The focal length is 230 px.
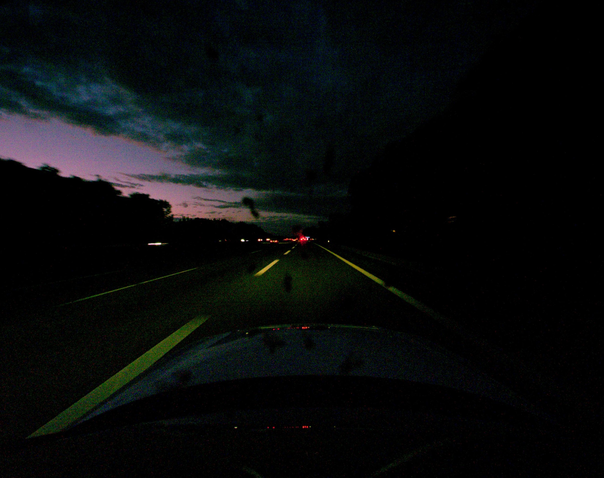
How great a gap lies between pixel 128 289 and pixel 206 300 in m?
3.34

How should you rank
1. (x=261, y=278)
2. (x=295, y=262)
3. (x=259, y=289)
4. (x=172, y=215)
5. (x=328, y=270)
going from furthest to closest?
(x=172, y=215)
(x=295, y=262)
(x=328, y=270)
(x=261, y=278)
(x=259, y=289)

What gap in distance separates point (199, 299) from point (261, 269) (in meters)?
5.19

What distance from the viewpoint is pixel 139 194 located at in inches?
2446

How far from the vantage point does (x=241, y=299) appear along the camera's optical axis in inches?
223

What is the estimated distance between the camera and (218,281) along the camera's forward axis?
8.20m

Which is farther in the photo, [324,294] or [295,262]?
[295,262]

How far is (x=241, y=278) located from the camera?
888 centimetres

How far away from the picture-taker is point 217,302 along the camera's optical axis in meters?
5.48

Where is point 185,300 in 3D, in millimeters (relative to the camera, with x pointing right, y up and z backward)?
(-3068, -1568, -5735)

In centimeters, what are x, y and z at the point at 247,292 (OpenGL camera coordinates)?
(-171, -155, -651)

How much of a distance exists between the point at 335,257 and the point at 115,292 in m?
13.5

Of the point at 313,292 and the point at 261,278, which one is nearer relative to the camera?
the point at 313,292

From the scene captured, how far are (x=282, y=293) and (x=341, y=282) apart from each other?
2.26 meters

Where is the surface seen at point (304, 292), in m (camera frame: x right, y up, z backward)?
(-0.06, -1.52, -6.33)

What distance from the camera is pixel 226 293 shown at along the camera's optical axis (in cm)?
634

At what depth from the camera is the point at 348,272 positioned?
985cm

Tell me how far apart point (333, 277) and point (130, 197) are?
7209cm

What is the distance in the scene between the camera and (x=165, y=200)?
72.8 m

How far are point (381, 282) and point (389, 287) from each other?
0.86 meters

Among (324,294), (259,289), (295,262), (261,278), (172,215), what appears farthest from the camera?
(172,215)

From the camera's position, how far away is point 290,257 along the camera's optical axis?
1797 cm
